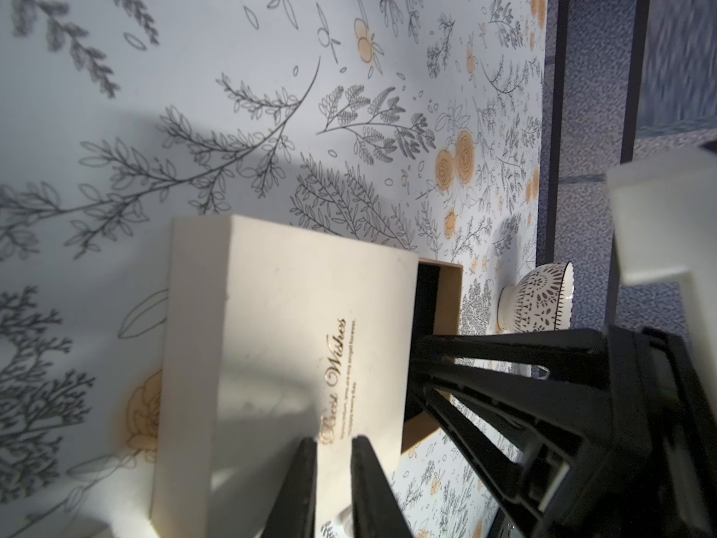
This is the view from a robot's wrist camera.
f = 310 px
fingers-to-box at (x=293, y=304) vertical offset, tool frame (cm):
up by 4
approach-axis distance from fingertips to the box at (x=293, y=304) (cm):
1
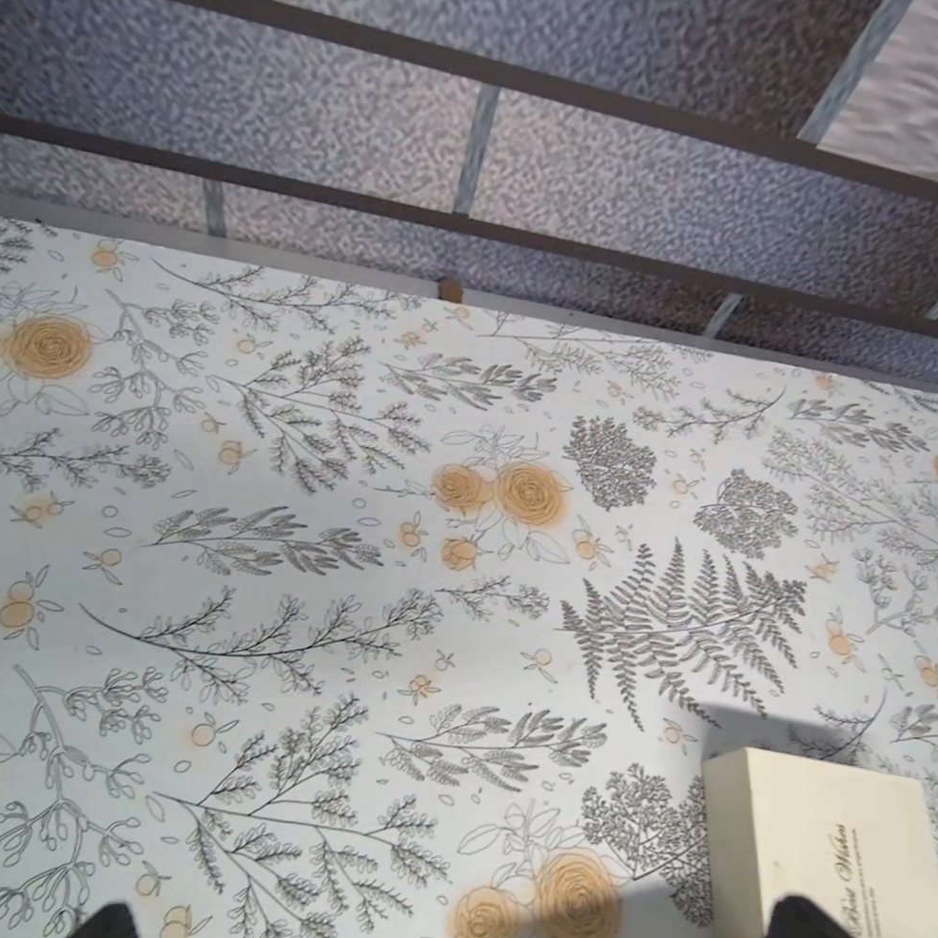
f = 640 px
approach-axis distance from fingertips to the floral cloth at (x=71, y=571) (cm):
19
